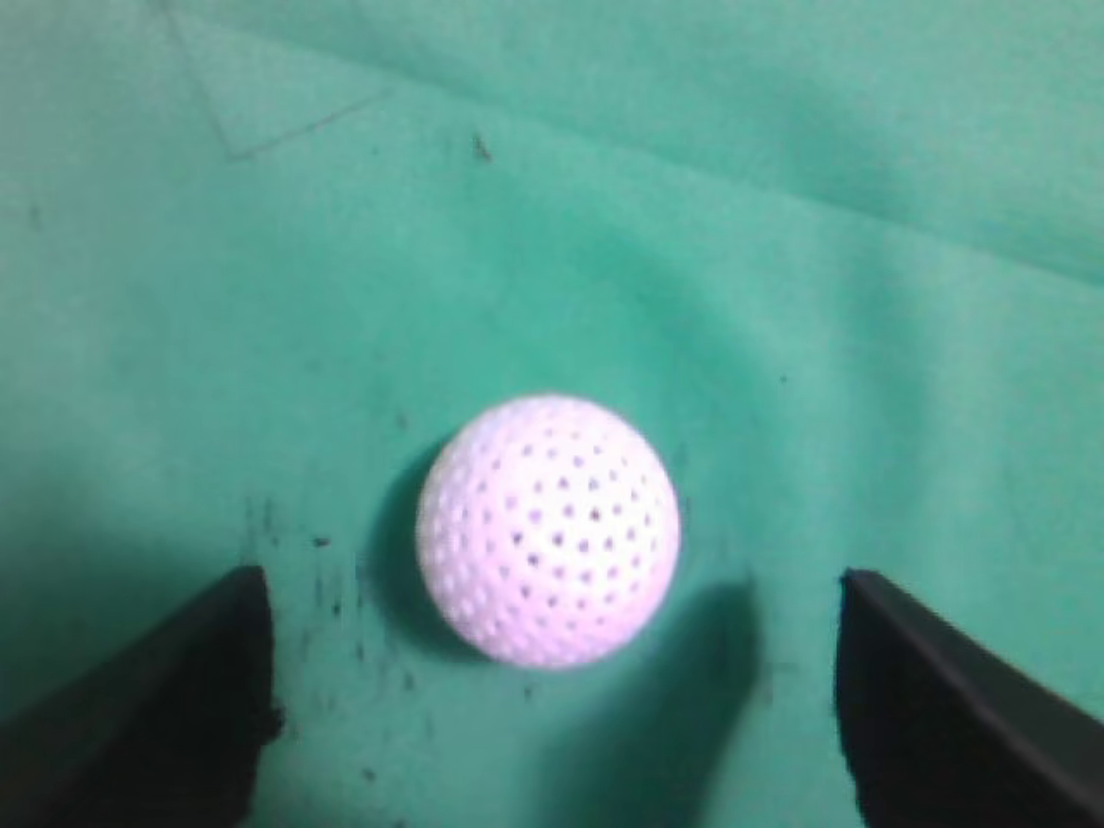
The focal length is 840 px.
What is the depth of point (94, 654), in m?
0.157
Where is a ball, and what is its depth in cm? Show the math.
Position in the image: (547, 530)
Endpoints: (548, 395), (548, 668)
Apparent span = 668 − 395 = 273 px
Real span ≈ 4.0 cm
Depth = focal length × real span ÷ apparent span = 840 × 4.0 ÷ 273 = 12.3 cm
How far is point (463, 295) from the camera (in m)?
0.149
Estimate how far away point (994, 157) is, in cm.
14.8
